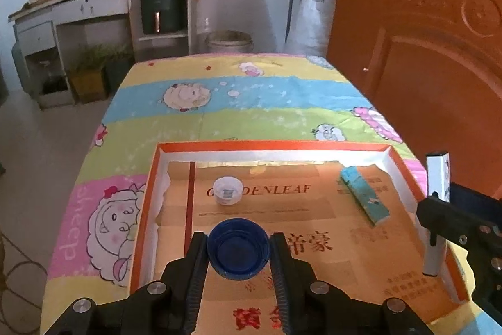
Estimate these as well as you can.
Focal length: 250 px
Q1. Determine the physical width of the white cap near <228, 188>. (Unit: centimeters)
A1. It's about 3.0 centimeters across.

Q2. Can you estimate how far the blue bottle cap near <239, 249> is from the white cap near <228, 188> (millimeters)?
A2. The distance is about 146 millimeters.

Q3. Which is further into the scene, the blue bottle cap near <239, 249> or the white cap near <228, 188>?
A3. The white cap is the more distant one.

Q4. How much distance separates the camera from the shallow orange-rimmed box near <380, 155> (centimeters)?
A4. 30.6 centimeters.

